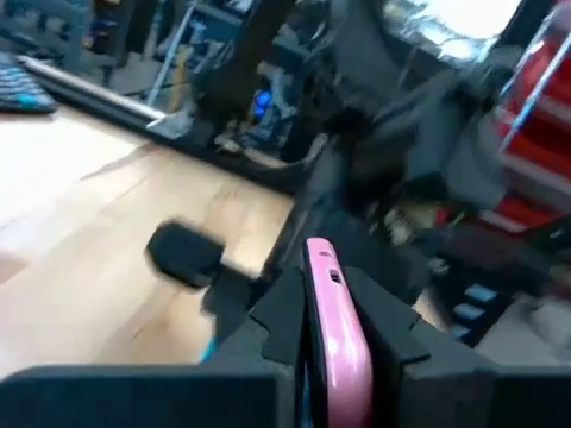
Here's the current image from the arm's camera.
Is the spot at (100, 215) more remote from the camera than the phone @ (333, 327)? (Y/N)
Y.
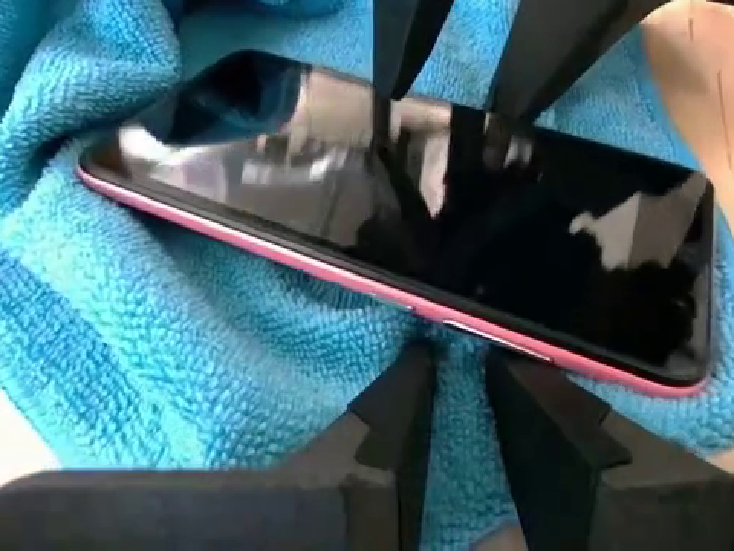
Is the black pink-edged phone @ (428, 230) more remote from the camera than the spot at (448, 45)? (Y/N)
N.
